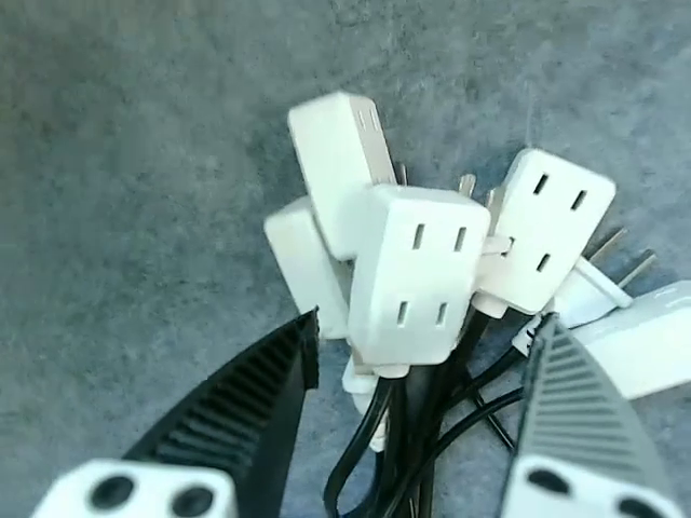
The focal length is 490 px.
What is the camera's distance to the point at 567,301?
0.530 ft

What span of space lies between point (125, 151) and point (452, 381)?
17.1 centimetres

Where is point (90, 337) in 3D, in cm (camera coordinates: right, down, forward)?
(-12.9, 3.8, 24.5)

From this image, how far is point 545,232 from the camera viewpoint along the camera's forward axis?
5.89 inches

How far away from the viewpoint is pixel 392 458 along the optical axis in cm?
18.5

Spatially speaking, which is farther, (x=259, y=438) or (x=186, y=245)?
(x=186, y=245)

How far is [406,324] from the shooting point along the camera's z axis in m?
0.14

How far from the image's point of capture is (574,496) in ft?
0.24

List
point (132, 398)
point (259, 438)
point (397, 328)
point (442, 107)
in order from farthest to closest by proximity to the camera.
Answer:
point (132, 398)
point (442, 107)
point (397, 328)
point (259, 438)

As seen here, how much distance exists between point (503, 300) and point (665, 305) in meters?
0.04

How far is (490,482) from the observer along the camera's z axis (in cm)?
20.4

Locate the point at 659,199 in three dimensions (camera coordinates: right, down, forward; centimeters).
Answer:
(10.7, -2.1, 16.8)

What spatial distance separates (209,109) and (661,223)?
0.17 metres

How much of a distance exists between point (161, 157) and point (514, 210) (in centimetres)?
15.0

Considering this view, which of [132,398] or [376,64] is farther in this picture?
[132,398]

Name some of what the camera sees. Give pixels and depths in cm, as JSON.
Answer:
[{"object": "white two-outlet socket block", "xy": [416, 270], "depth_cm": 13.3}]

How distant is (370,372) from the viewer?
0.17m

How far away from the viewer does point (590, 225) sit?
0.478ft
